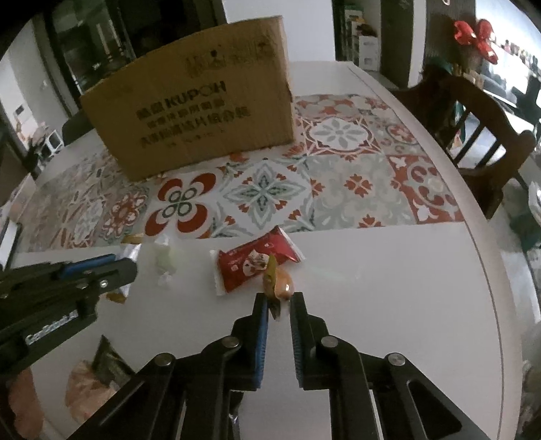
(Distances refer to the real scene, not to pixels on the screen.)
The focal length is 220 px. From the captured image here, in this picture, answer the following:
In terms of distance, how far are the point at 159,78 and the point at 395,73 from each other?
10.273 feet

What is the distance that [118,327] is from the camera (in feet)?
0.473

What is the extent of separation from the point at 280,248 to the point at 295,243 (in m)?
0.021

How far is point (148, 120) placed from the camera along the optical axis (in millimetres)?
196

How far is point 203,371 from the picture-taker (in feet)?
0.192

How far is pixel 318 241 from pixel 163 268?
0.128 m

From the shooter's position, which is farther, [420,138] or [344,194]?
[420,138]

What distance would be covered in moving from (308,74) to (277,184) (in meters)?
0.377

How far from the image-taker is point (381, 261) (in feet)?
0.481

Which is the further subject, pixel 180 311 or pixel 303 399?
pixel 180 311

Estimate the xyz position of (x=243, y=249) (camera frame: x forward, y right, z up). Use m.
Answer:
(0.151, -0.019, -0.020)

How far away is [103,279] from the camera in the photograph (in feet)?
0.344

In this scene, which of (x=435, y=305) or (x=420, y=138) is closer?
(x=435, y=305)

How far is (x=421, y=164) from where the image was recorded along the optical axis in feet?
0.662

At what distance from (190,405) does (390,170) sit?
0.240m

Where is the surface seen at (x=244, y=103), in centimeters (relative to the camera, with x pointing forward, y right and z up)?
(19.8, -2.7, 11.6)

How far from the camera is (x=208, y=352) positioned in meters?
0.069

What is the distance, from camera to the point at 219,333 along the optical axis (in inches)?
5.30

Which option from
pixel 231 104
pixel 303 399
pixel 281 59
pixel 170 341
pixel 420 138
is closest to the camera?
pixel 303 399

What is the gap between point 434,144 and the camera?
0.219m

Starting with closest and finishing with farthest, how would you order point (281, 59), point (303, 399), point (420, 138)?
1. point (303, 399)
2. point (281, 59)
3. point (420, 138)

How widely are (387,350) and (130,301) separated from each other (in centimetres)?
20.6

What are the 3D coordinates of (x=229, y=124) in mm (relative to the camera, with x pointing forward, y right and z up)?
(218, -44, 102)
